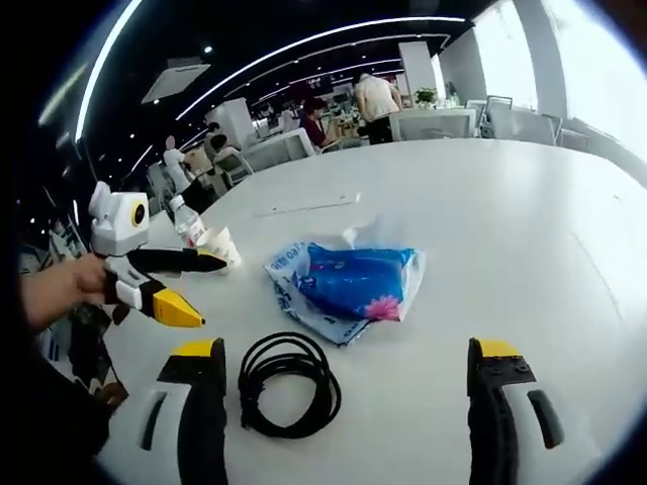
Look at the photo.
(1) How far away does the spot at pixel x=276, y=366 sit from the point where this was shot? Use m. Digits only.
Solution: 0.212
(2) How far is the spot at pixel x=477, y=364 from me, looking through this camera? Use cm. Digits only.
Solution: 6.3
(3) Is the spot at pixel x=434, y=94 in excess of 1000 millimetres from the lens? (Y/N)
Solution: Y
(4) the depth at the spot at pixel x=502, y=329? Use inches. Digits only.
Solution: 7.1
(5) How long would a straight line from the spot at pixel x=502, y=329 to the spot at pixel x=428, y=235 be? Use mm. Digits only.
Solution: 203
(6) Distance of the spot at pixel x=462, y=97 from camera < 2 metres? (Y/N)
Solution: N
